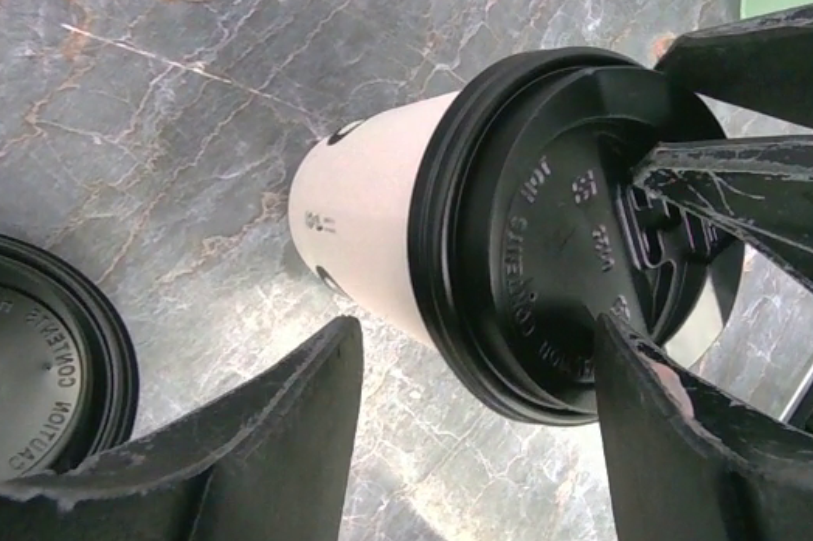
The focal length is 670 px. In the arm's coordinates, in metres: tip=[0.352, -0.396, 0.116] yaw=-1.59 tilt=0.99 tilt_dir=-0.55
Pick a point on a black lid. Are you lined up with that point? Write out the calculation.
Black lid: at (543, 244)
Spot straight below the gripper: (475, 329)
Error right in the picture ≈ 0.006 m
Error up in the picture ≈ 0.020 m
Picture right, in the arm's axes = (cos(yaw), sin(yaw)) = (cos(-1.59), sin(-1.59)) = (-0.019, -1.000)
Picture up, in the arm's axes = (-sin(yaw), cos(yaw)) = (1.000, -0.019)
Move = error right × picture right + error up × picture up = 0.006 × (-0.019, -1.000) + 0.020 × (1.000, -0.019) = (0.020, -0.006) m
Target = tip + move = (0.352, -0.396) + (0.020, -0.006) = (0.372, -0.402) m
Length of the move = √(0.020² + (-0.006)²) = 0.021 m
Lined up (within 0.02 m)? 0.021 ≥ 0.02, so no
